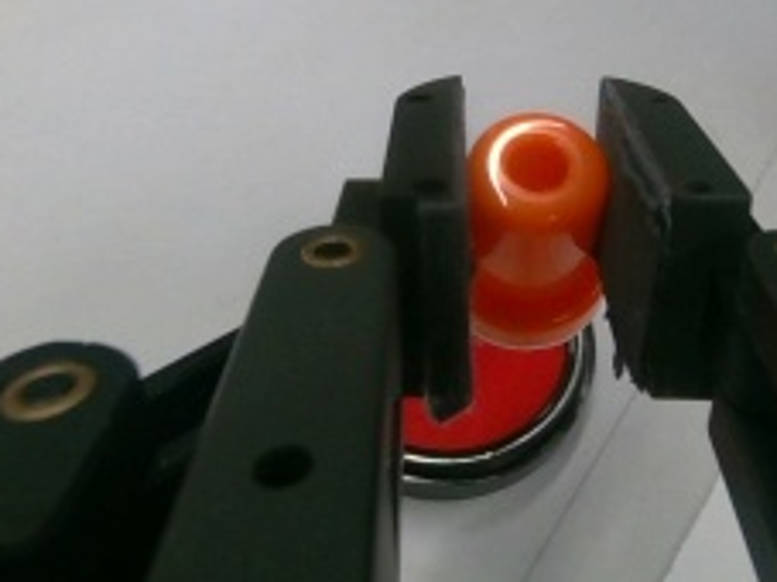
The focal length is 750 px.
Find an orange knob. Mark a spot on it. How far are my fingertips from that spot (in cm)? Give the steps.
Where the fingertips would meet: at (512, 180), depth ~ 10.8 cm
Orange knob: at (535, 162), depth ~ 9.8 cm
Ahead = object depth - fingertip depth = 9.8 - 10.8 = -1.0 cm
Right of the fingertips ~ 0.3 cm
Down from the fingertips ~ -0.2 cm
Total distance = sqrt(ahead**2 + right**2 + down**2) = sqrt((-1.0)**2 + 0.3**2 + (-0.2)**2) = 1.1 cm
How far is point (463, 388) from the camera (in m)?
0.082
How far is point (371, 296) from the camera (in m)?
0.067
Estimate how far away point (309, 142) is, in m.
0.220
